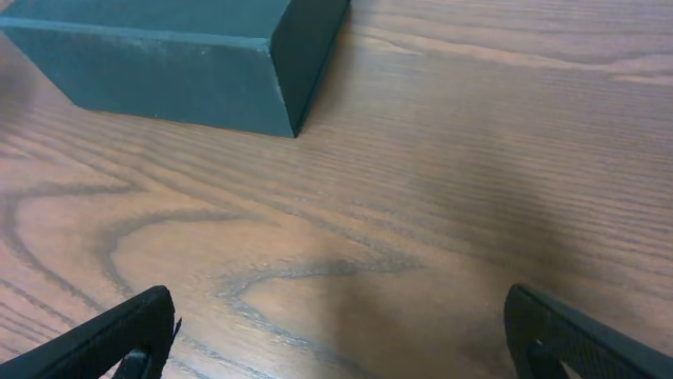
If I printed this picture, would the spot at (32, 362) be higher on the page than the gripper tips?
No.
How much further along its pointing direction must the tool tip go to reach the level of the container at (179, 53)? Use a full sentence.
Measured along the approach axis, the fingertips are short of the container at (179, 53) by 0.147 m.
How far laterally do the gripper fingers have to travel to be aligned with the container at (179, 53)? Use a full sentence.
To line the gripper up with the container at (179, 53), it needs to move 0.094 m to the left.
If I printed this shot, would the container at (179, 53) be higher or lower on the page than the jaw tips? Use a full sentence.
In the shot, the container at (179, 53) appears higher than the jaw tips.
